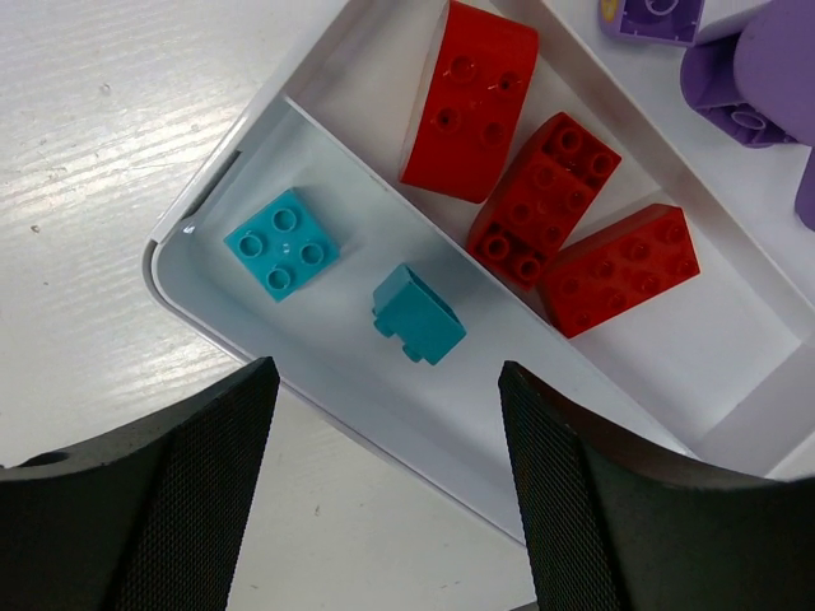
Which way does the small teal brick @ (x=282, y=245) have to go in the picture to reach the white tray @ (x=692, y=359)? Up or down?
down
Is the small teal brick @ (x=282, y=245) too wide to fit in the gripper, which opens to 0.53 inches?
Yes.
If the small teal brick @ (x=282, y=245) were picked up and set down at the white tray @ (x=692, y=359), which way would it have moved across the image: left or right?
right
